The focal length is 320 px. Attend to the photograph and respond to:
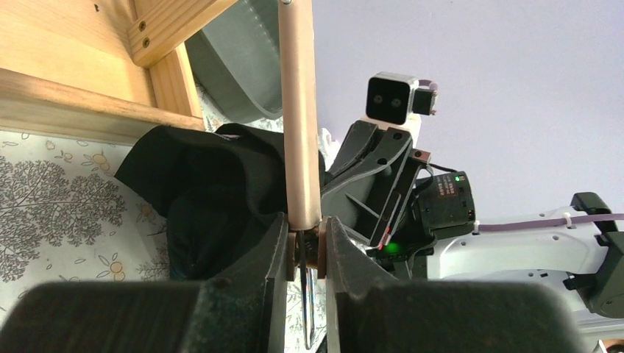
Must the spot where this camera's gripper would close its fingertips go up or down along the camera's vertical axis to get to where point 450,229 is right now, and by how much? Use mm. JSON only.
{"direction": "down", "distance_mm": 35}

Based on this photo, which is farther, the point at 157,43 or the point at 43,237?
the point at 157,43

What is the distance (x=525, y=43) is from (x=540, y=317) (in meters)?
0.802

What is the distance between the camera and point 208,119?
0.429 metres

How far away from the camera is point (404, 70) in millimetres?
743

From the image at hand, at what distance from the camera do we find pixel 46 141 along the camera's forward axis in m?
0.245

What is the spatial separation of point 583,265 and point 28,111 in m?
0.528

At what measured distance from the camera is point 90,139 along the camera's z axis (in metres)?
0.272

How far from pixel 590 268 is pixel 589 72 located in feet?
1.590

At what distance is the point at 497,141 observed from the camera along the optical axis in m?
0.700

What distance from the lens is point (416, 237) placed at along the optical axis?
1.172 feet

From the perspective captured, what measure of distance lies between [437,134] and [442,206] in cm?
45.6

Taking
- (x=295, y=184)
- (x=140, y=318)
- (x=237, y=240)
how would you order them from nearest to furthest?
(x=140, y=318) → (x=295, y=184) → (x=237, y=240)

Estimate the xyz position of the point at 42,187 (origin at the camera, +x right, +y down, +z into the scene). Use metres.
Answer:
(-0.200, 0.006, 0.232)

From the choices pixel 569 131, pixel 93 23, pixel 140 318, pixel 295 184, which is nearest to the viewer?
pixel 140 318

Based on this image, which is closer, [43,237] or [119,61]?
[43,237]

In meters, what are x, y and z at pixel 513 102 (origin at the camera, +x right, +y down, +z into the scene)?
(0.431, -0.165, 0.676)

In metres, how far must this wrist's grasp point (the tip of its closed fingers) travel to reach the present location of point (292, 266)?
0.033

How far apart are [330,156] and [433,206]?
1.556ft

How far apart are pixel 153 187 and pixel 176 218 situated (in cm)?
3.4

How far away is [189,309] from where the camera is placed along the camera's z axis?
0.032 metres

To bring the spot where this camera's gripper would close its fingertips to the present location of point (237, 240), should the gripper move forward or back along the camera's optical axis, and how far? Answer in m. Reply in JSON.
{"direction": "forward", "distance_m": 0.056}

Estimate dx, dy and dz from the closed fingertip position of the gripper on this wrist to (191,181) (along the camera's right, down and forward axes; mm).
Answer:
(-85, -18, 79)

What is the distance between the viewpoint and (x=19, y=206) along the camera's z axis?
0.216 m

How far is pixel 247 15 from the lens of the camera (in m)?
0.647

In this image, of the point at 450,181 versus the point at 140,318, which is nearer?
the point at 140,318

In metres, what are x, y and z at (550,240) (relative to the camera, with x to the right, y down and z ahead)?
(0.257, 0.067, 0.339)
